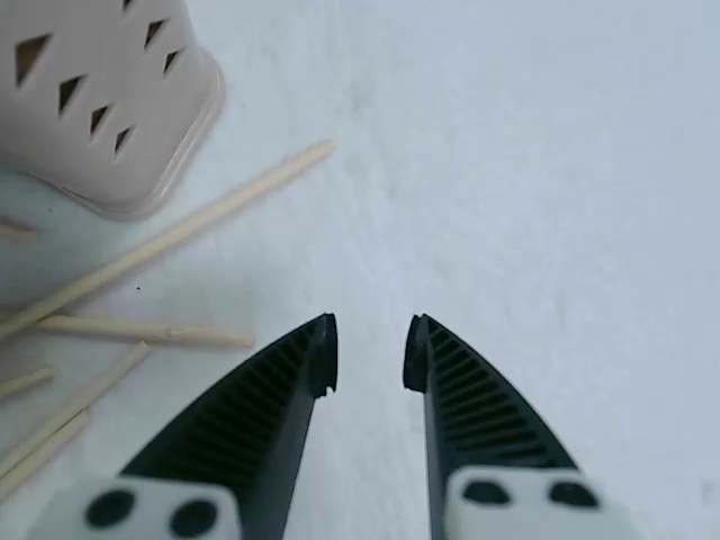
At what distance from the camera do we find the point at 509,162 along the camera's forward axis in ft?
0.696

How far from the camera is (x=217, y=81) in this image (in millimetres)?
193

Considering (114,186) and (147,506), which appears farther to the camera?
(114,186)

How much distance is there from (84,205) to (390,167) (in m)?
0.117

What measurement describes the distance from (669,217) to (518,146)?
0.072 m

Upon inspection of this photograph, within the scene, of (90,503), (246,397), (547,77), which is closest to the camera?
(90,503)

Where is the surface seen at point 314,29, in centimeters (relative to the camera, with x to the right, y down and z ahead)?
(-2.3, -9.8, 20.8)

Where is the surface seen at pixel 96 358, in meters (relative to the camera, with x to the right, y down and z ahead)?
(-0.100, 0.032, 0.186)

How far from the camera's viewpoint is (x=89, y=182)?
0.497 feet

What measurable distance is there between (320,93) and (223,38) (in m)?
0.044

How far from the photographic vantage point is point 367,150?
0.675 feet

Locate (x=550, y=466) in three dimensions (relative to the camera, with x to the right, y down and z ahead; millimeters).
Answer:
(29, 32, 83)

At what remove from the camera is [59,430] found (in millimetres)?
181

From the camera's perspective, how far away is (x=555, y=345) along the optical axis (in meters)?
0.207

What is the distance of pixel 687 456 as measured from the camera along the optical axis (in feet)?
0.684

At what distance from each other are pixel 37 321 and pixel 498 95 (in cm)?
20.0

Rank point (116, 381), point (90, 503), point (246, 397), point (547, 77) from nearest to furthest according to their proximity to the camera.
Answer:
point (90, 503) → point (246, 397) → point (116, 381) → point (547, 77)

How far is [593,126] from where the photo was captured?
0.218m

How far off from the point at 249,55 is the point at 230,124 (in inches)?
1.16

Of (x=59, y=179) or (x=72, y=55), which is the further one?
(x=59, y=179)

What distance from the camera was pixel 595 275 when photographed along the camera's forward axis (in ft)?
0.695

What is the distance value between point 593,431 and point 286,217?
0.492 feet

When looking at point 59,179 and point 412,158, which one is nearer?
point 59,179
